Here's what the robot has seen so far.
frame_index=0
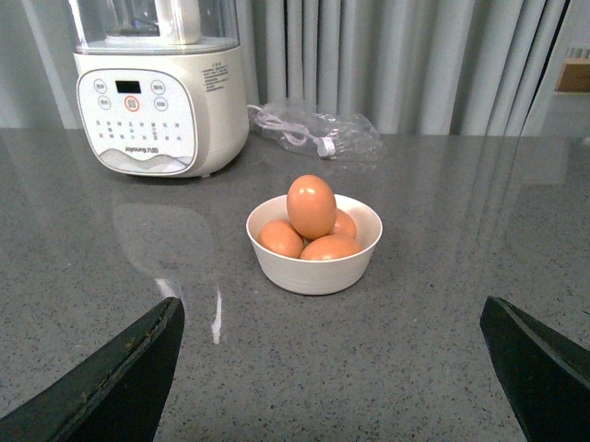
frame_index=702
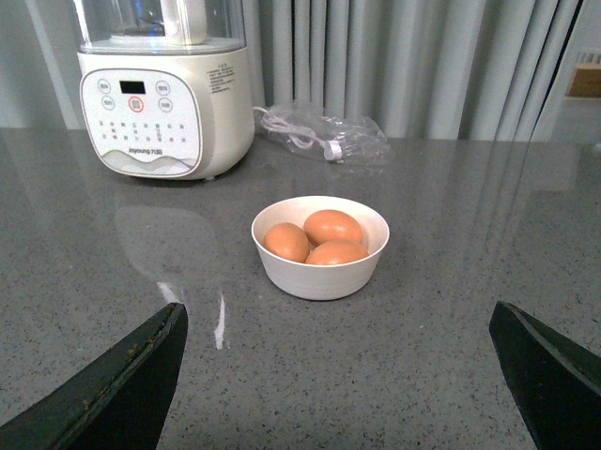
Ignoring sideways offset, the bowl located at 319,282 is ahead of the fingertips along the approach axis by 154 mm.
